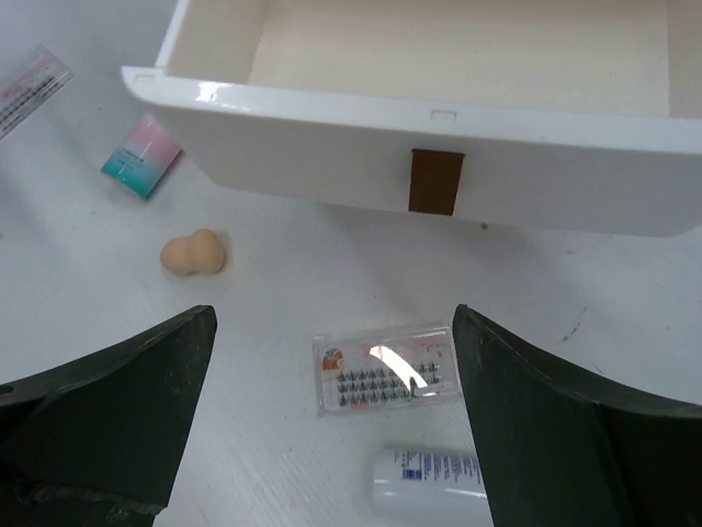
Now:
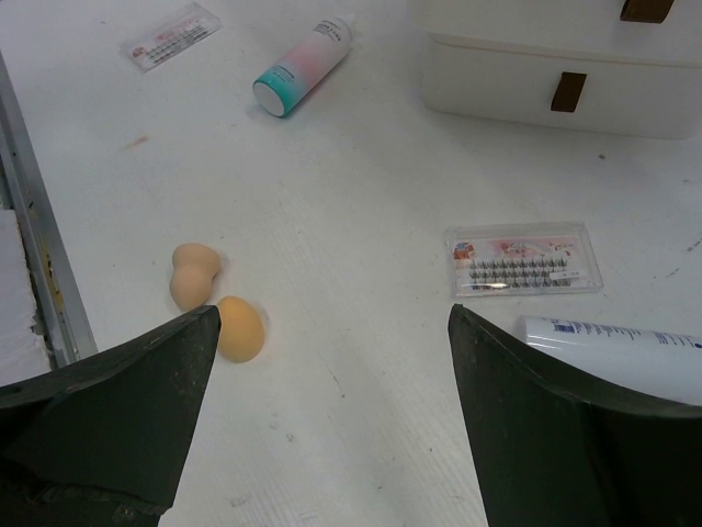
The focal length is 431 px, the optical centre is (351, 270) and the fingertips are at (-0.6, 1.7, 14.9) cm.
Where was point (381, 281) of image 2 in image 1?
[248, 401]
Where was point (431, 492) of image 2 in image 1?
out of view
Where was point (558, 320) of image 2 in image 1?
[413, 453]
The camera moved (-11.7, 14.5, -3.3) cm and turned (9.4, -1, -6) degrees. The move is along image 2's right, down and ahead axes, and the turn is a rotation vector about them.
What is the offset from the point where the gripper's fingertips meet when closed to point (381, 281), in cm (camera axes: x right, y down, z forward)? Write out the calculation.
In image 1: (248, 401)
Lens distortion: small
With the camera's turn undone = (248, 401) rotated by (-9.4, 1, 6) degrees = (232, 470)
Disparity in y = 470 - 281 = 189 px
Pixels from centre = 470 - 270 = 200 px
Depth = (focal length * move down - pixels from centre * move ahead) / disparity = (431 * 14.5 - 200 * (-3.3)) / 189 = (6249.5 - (-660)) / 189 = 6909.5 / 189 = 36.6 cm
Right of the camera = (x - centre x) * depth / focal length = (381 - 351) * 36.6 / 431 = 2.5 cm
Down from the camera = (y - centre y) * depth / focal length = (281 - 270) * 36.6 / 431 = 0.9 cm
Offset = (right, down, depth) - fingertips = (2.5, 0.9, 36.6) - (-0.6, 1.7, 14.9) = (3.1, -0.8, 21.7) cm
Would the fingertips close on that exact spot? no
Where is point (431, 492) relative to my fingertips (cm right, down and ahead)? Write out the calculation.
In image 1: out of view, so can't triangulate
Estimated depth: about 28.7 cm
Right of the camera = (x - centre x) * depth / focal length = (431 - 351) * 28.7 / 431 = 5.3 cm
Down from the camera = (y - centre y) * depth / focal length = (492 - 270) * 28.7 / 431 = 14.8 cm
Offset = (right, down, depth) - fingertips = (5.3, 14.8, 28.7) - (-0.6, 1.7, 14.9) = (5.9, 13.1, 13.8) cm
Would the fingertips close on that exact spot? no
